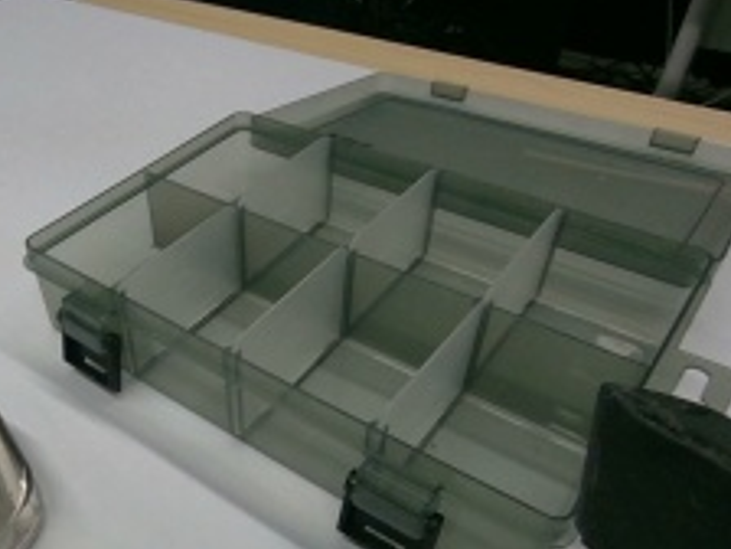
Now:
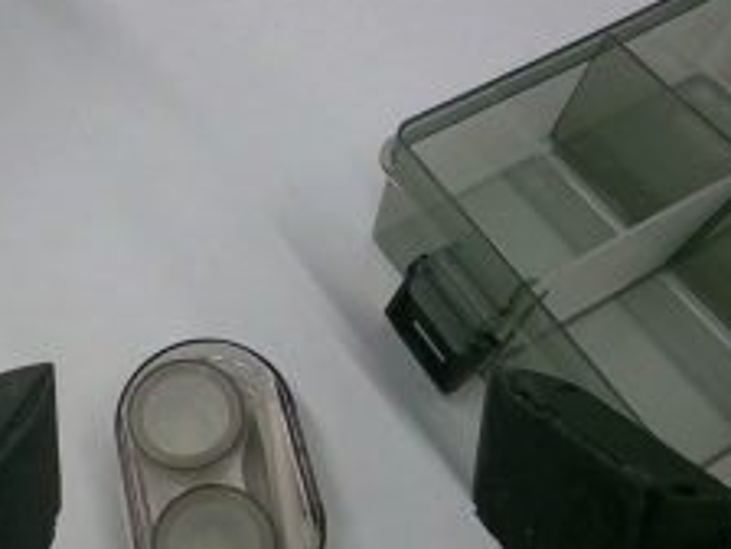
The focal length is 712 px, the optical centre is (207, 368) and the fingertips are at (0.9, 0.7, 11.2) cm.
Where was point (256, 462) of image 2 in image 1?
out of view
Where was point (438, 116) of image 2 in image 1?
[54, 231]
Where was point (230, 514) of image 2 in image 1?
out of view
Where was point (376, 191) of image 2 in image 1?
[38, 292]
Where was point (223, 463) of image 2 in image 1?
out of view
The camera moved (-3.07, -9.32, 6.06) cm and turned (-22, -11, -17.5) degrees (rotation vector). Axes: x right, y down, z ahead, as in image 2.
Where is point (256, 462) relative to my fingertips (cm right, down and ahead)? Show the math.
Match in image 1: out of view, so can't triangulate
Depth ≈ 15.5 cm
Right of the camera = (x − centre x) × depth ÷ focal length = (256 − 207) × 15.5 ÷ 712 = 1.1 cm
Down from the camera = (y − centre y) × depth ÷ focal length = (462 − 368) × 15.5 ÷ 712 = 2.0 cm
From the fingertips = (right, down, depth) − fingertips = (1.1, 2.0, 15.5) − (0.9, 0.7, 11.2) = (0.2, 1.3, 4.3) cm
Would closing now pinch that exact spot? no
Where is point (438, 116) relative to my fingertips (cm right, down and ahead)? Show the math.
Match in image 1: (54, 231)
Lens distortion: small
With the camera's turn undone = (54, 231) rotated by (22, 11, 17.5) degrees = (280, -110)
Shift in y = -110 − 116 = -226 px
Pixels from centre = -110 − 368 = -478 px
Depth = (focal length × move down − pixels from centre × move ahead) ÷ shift = (712 × (-9.32) − (-478) × 6.06) ÷ (-226) = (-6635.84 − (-2896.68)) ÷ (-226) = -3739.16 ÷ (-226) = 16.5 cm
Right of the camera = (x − centre x) × depth ÷ focal length = (438 − 207) × 16.5 ÷ 712 = 5.4 cm
Down from the camera = (y − centre y) × depth ÷ focal length = (116 − 368) × 16.5 ÷ 712 = -5.8 cm
From the fingertips = (right, down, depth) − fingertips = (5.4, -5.8, 16.5) − (0.9, 0.7, 11.2) = (4.5, -6.5, 5.3) cm
Would closing now pinch that exact spot? no
